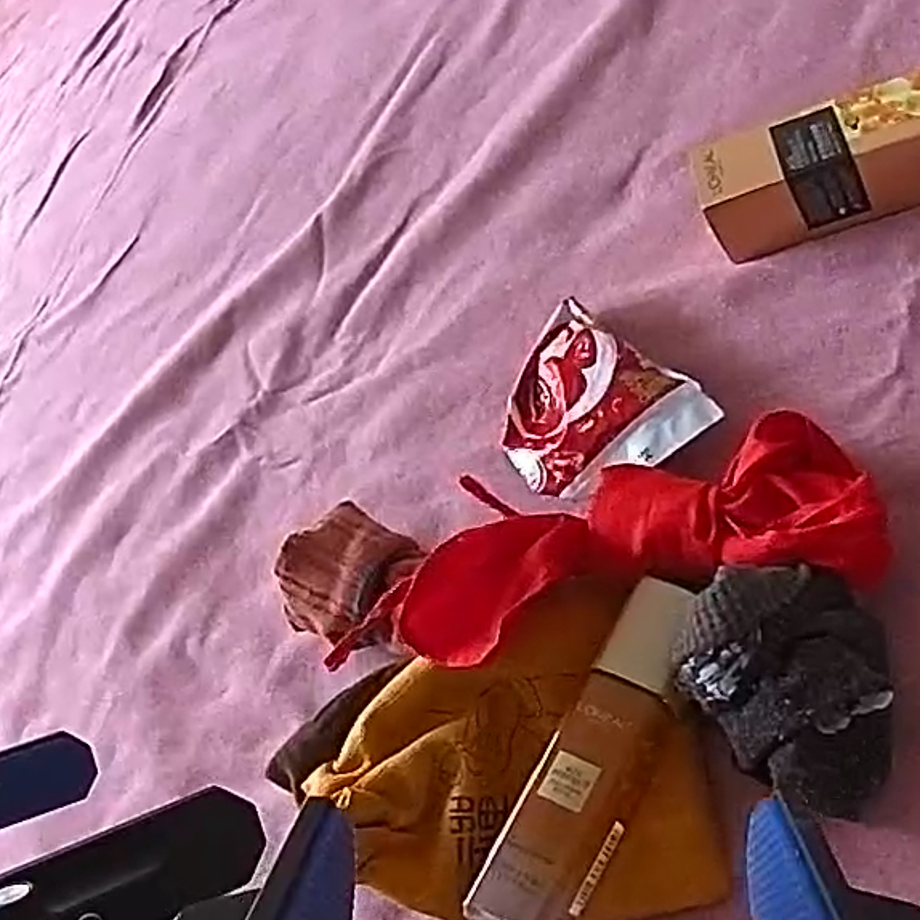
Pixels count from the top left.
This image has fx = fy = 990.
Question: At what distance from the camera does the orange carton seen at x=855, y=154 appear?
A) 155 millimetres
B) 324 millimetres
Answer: B

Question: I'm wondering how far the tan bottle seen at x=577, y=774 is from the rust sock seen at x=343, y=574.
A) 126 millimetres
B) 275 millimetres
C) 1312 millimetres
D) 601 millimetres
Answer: A

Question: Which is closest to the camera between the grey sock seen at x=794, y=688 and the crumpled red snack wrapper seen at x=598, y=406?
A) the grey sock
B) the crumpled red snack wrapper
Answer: A

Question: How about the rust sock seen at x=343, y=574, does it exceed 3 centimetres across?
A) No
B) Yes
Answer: B

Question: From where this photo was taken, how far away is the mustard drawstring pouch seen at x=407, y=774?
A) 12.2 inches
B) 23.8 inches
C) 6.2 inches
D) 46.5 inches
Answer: A

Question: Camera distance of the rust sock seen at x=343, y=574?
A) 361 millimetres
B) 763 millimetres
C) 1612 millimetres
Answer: A

